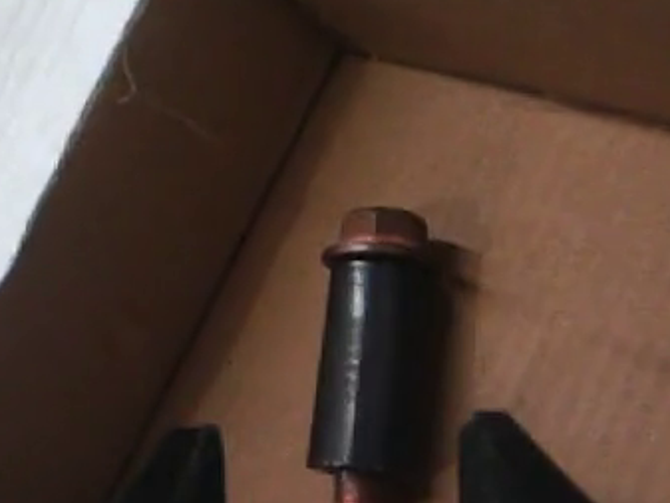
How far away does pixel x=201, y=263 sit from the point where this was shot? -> 198 mm.
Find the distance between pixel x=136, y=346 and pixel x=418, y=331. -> 60 mm.
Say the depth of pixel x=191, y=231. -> 194 mm.
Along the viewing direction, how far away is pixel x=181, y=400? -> 198 mm.
